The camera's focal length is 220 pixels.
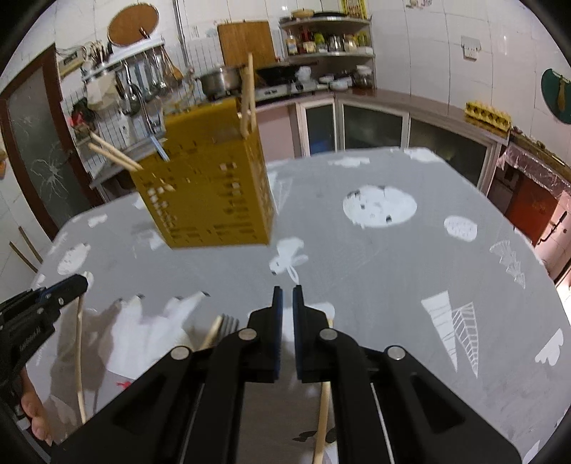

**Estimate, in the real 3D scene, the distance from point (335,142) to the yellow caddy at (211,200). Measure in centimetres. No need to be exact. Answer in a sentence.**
From point (335,142) to the yellow caddy at (211,200) it is 145 cm.

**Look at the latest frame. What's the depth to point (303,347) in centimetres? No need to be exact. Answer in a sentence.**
From where the picture was taken, point (303,347) is about 8 cm away.

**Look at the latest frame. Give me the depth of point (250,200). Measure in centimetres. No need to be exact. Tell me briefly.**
Measured from the camera, point (250,200) is 23 cm away.

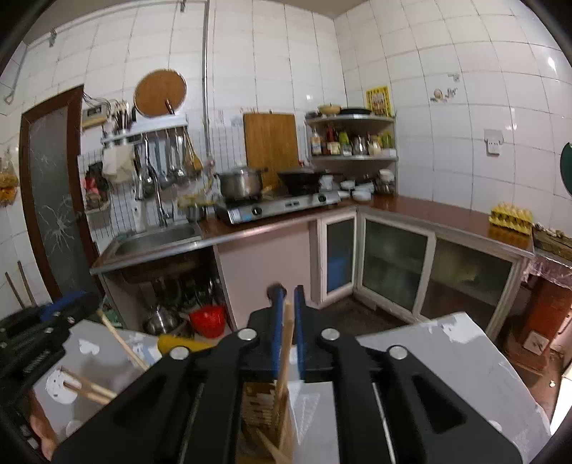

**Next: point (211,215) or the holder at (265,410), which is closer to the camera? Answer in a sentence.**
Weighing point (211,215) against the holder at (265,410) for camera distance, the nearer is the holder at (265,410).

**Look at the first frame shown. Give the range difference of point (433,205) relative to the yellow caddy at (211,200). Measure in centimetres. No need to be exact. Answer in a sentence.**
Along the optical axis, point (433,205) is offset behind the yellow caddy at (211,200) by 5 cm.

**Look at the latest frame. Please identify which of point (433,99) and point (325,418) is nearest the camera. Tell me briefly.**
Depth-wise, of point (433,99) and point (325,418), the nearer is point (325,418).

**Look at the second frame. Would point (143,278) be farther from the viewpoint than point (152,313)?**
no

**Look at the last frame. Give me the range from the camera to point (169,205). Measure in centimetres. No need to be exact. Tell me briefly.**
In camera coordinates, point (169,205) has a depth of 127 cm.

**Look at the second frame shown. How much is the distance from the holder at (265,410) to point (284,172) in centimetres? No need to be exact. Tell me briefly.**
The holder at (265,410) and point (284,172) are 128 cm apart.

